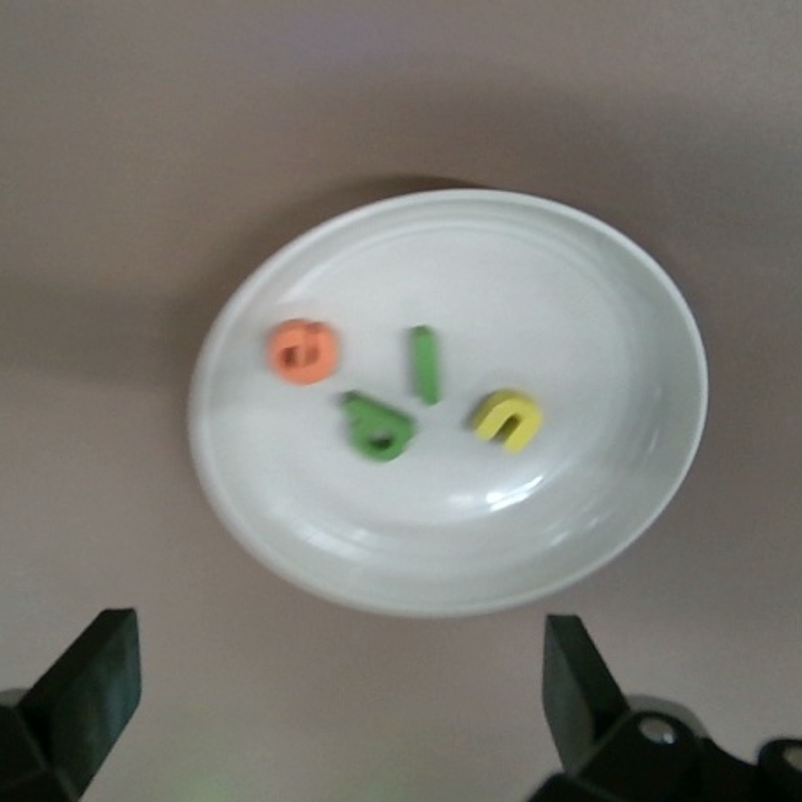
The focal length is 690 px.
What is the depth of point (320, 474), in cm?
29.8
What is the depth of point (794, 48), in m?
0.22
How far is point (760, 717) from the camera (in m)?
0.40
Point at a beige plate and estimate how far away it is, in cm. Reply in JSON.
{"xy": [637, 467], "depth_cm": 29.2}
